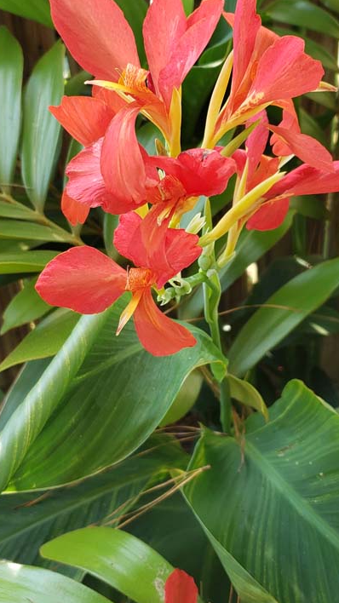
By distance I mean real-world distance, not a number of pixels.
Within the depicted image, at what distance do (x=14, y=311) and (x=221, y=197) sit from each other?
23cm

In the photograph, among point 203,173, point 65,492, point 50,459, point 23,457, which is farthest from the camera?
point 65,492

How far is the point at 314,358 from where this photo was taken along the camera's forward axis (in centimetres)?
96

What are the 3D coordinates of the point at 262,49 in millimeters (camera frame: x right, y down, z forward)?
(60, -161, 392)

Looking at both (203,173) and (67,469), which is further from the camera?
(67,469)

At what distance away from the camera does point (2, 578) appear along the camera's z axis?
41cm

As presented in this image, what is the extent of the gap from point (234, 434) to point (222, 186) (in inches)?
12.4

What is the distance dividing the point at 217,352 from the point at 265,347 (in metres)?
0.18

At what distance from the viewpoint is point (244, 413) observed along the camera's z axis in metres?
0.79

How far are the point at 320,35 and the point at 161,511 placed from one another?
80cm

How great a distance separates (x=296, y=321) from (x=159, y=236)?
1.01ft

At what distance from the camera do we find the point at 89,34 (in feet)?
1.17

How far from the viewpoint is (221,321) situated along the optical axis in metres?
0.93

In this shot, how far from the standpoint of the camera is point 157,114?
0.38 metres

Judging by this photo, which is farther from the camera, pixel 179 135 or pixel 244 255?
pixel 244 255

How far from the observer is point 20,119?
27.4 inches

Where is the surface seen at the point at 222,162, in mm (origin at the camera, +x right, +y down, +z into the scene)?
(28, -73, 326)

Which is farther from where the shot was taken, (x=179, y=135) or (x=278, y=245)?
(x=278, y=245)

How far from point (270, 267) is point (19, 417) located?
0.57 metres

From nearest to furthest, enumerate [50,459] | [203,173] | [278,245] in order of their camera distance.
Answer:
[203,173]
[50,459]
[278,245]

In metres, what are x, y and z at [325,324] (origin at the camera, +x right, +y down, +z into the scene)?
(0.21, 0.03, 0.85)

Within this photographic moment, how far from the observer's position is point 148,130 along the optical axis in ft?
2.07

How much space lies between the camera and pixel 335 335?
122 cm
